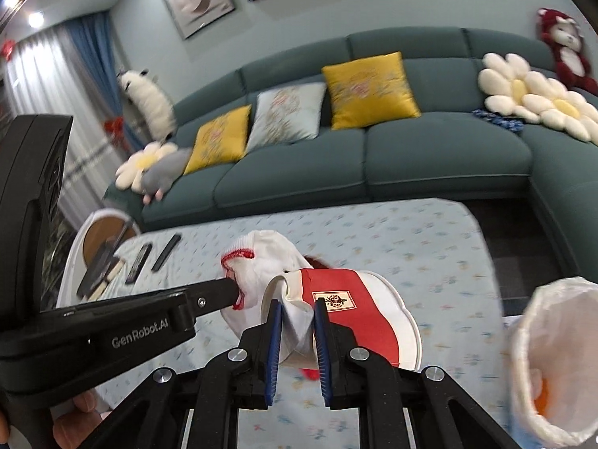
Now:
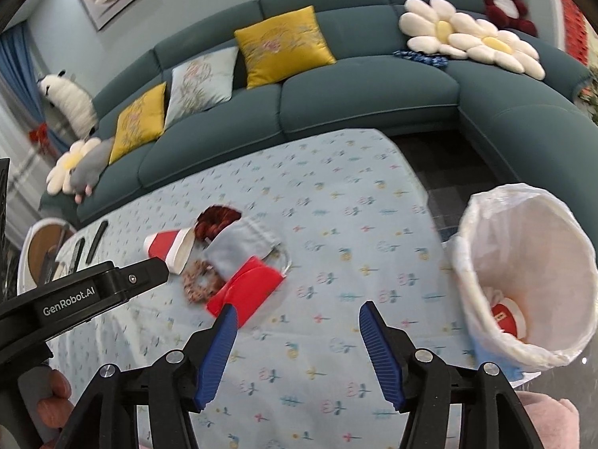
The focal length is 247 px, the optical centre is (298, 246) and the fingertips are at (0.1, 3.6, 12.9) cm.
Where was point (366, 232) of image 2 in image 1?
[445, 310]
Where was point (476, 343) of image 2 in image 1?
[514, 420]
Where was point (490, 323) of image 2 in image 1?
[528, 405]
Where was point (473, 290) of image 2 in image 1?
[522, 377]
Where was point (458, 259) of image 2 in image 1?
[516, 348]
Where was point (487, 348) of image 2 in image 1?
[521, 425]
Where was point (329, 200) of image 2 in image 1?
[417, 273]
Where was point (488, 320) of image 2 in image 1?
[527, 403]
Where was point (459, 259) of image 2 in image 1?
[517, 349]
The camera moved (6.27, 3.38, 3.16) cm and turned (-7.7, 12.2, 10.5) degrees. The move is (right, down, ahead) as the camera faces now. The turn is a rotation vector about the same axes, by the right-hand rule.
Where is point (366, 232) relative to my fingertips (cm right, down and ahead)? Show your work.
Same point in image 1: (445, 310)
Lens distortion: too large to triangulate
Depth: about 31.7 cm
Right of the camera: about 9.0 cm
Down from the camera: about -2.0 cm
Offset = (right, down, depth) - fingertips = (9.0, -2.0, 31.7) - (0.1, 3.6, 12.9) = (8.9, -5.6, 18.8) cm
Between the fingers? no
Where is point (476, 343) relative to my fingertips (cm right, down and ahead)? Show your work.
Same point in image 1: (514, 420)
Lens distortion: too large to triangulate
Depth: about 18.7 cm
Right of the camera: about 17.9 cm
Down from the camera: about 9.7 cm
Offset = (right, down, depth) - fingertips = (17.9, 9.7, 18.7) - (0.1, 3.6, 12.9) = (17.8, 6.1, 5.8) cm
Between the fingers? no
